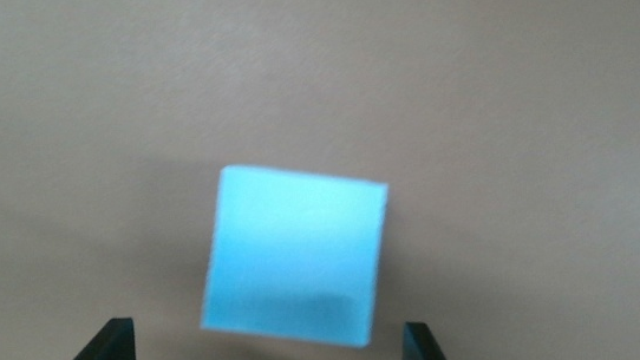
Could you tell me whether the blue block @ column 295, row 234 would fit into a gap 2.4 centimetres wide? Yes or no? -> no
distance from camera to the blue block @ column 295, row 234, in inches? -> roughly 6.4 inches
